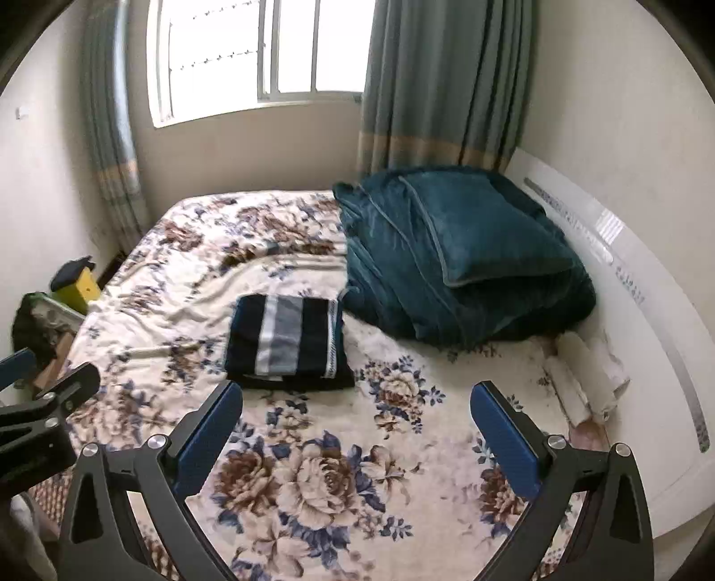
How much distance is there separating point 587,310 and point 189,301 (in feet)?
4.17

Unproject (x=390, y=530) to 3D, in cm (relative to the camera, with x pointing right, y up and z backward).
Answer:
(6.2, -42.8, -38.0)

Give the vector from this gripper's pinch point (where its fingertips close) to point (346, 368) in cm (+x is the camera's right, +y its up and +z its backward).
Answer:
(-2.5, -11.3, -48.1)

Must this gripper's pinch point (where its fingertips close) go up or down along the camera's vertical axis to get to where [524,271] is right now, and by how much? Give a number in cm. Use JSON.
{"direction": "up", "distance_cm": 10.8}

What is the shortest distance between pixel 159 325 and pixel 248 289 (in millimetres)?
304

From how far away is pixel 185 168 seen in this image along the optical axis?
52.31 inches

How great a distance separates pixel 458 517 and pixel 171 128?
2.12 m

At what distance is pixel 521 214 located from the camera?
683mm

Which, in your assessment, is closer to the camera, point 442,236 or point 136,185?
point 442,236

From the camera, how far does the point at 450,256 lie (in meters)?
0.64

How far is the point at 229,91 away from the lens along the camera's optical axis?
3.872 feet

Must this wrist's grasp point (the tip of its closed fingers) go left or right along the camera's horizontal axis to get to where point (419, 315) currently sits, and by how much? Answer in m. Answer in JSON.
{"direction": "right", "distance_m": 0.147}

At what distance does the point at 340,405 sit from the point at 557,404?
1.968ft

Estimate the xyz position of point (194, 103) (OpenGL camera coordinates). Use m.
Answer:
(-1.046, 1.269, -1.188)

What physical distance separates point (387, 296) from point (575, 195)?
883mm

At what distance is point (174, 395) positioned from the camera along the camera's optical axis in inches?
20.60

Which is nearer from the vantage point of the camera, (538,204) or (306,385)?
(306,385)

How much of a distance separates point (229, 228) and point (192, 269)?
272 millimetres

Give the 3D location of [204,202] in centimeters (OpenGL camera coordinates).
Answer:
(-80.4, 52.4, -122.2)

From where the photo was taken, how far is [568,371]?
2.053 ft

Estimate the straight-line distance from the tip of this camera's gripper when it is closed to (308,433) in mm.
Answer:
467

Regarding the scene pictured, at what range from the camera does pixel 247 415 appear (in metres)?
0.53

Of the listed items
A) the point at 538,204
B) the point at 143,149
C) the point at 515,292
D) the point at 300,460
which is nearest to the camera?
the point at 300,460

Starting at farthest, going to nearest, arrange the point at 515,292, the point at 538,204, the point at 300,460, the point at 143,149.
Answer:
the point at 143,149, the point at 538,204, the point at 515,292, the point at 300,460

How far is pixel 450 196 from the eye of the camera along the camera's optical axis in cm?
81.0

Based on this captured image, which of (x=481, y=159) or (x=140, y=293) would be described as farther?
(x=481, y=159)

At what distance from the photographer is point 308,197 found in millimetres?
1228
